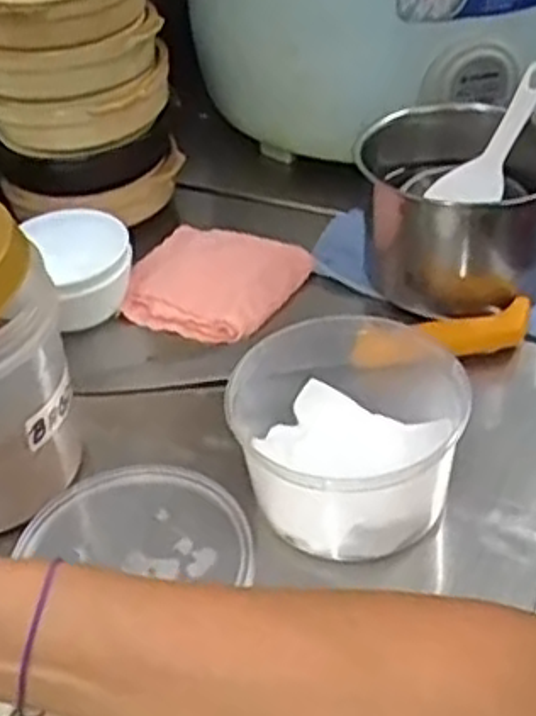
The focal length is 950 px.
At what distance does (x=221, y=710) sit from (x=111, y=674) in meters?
0.040

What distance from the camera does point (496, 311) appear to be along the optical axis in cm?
77.1

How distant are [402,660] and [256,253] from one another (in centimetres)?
53.6

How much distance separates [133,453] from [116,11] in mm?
392

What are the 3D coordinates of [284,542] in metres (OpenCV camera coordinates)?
(0.010, 0.114, 0.600)

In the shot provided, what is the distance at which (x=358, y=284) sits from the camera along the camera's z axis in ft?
2.661

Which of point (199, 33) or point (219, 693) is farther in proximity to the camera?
point (199, 33)

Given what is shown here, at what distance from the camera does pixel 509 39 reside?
862mm

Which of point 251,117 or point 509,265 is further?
point 251,117

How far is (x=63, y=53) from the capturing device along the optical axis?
762mm

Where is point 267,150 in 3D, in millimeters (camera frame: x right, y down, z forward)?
(-1, -221, 998)

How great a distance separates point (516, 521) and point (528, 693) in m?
0.306

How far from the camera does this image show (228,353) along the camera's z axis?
2.451 feet

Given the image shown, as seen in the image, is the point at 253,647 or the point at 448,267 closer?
the point at 253,647

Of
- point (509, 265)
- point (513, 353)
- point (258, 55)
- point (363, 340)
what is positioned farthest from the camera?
point (258, 55)

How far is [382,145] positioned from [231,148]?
0.856 ft

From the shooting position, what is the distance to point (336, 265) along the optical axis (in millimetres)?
819

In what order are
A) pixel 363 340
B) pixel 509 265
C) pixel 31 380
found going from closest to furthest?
pixel 31 380, pixel 363 340, pixel 509 265

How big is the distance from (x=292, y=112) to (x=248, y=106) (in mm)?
49

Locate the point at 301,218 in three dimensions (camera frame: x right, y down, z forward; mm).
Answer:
(32, -137, 924)

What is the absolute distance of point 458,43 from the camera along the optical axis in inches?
33.33

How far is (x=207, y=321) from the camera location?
30.17 inches

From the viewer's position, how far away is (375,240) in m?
0.771
